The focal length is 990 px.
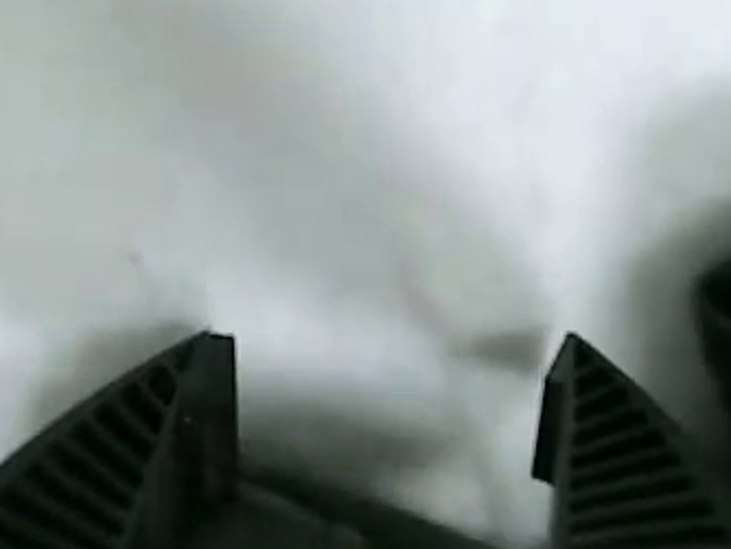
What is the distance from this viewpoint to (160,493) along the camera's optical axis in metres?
0.107

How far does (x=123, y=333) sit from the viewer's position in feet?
0.404

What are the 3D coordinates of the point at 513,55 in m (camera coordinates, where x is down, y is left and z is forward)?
(-0.024, -0.016, 0.108)

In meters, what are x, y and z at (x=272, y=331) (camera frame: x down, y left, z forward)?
(0.007, 0.012, 0.125)

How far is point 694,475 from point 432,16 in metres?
0.054

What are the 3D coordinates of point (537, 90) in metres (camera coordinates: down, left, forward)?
(-0.020, -0.019, 0.110)

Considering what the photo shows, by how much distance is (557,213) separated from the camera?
0.119 m

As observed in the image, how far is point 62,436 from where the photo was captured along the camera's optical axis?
10.5 centimetres

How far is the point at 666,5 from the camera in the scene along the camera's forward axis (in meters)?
0.106

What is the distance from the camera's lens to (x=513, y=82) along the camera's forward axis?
0.360ft

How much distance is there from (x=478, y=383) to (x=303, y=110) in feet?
0.147

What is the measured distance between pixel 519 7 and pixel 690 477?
0.167 feet

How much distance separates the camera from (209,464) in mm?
125

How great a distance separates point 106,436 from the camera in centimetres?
10.7

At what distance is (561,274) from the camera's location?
123 millimetres

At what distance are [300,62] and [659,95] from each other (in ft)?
0.131
